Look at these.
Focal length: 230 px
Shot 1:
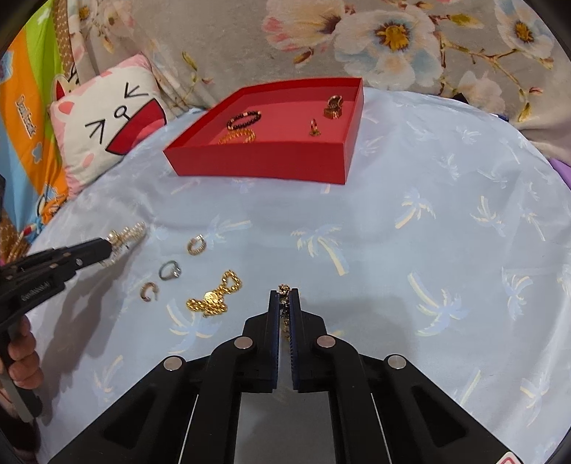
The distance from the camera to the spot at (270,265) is 17 centimeters.
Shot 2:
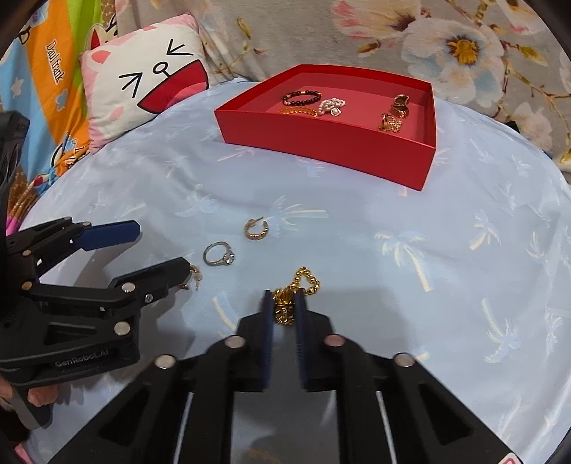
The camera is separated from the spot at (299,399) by 9 centimeters.
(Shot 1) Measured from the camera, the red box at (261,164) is 23 centimeters away.
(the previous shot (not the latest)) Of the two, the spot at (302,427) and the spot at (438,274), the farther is the spot at (438,274).
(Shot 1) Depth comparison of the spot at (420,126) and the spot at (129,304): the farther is the spot at (420,126).
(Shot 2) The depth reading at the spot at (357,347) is 7 centimeters.
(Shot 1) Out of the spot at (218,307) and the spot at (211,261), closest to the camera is the spot at (218,307).
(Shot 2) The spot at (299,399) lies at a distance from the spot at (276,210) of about 13 centimeters.
